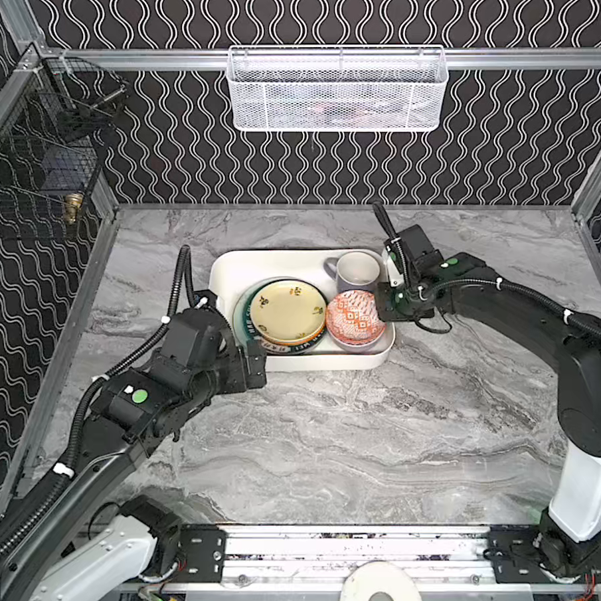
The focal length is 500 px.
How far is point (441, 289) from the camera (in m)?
0.66
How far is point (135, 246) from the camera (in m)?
1.16
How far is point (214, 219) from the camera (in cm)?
120.0
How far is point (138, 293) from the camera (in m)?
1.07
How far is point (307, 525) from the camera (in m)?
0.79
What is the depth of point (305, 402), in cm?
91.9
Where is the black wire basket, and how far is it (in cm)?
(34, 176), 95.6 cm
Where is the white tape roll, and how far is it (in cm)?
(362, 580), 73.4 cm
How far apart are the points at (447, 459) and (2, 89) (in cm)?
100.1
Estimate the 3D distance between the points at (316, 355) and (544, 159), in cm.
71.2
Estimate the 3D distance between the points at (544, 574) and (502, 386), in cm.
30.2
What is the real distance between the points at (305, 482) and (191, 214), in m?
0.68
